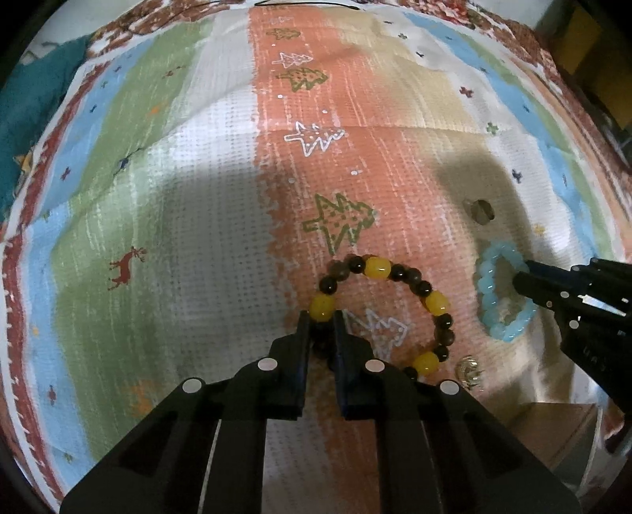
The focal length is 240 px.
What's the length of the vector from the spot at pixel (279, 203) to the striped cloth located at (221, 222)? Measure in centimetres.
Best guess: 3.6 cm.
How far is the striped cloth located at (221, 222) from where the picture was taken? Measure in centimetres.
Depth: 13.4 cm.
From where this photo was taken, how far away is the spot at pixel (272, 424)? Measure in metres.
0.102 m.
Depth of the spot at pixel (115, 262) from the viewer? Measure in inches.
The camera is 4.7 in from the spot at pixel (115, 262).
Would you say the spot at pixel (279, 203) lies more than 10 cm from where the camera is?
yes
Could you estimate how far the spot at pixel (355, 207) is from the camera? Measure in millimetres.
Looks like 143 mm.
